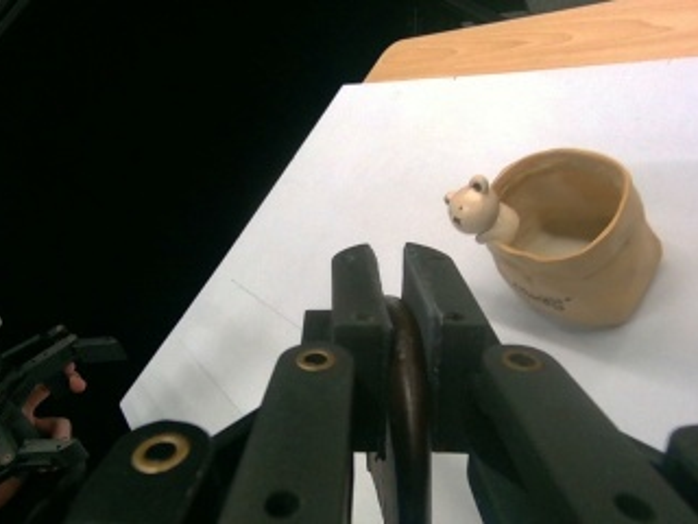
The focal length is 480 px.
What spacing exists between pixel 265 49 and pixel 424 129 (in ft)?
2.686

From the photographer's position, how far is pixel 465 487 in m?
0.269

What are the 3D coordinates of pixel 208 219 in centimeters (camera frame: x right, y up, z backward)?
(-34.7, 10.5, -116.6)

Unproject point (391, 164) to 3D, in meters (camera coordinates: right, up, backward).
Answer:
(0.042, 0.097, -0.476)

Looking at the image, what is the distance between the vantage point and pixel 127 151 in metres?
1.026

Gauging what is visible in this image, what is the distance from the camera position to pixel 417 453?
0.258 ft

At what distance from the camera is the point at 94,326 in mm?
1076

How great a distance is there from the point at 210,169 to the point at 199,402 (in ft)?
2.558

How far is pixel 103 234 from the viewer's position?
1040 millimetres

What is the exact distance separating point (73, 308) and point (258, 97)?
65.2cm

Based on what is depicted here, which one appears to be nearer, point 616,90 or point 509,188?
point 509,188

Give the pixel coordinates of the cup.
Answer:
[581,239]

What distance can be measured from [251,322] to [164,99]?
760mm

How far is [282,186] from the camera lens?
59.3 cm

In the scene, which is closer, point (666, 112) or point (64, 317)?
point (666, 112)

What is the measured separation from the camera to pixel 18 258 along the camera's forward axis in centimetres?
96.2

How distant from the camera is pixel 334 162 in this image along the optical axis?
546mm

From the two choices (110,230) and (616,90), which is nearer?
(616,90)

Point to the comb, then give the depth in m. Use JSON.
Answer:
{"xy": [411, 402], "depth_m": 0.081}
